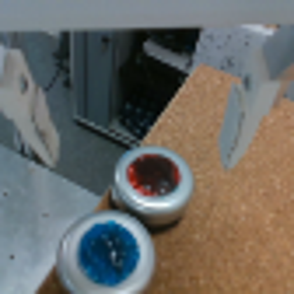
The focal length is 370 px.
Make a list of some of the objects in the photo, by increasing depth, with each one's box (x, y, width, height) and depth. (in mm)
silver container blue contents: [56, 210, 98, 84], 251 mm
silver container blue contents: [112, 147, 80, 81], 292 mm
gray metal cabinet: [74, 32, 42, 98], 1546 mm

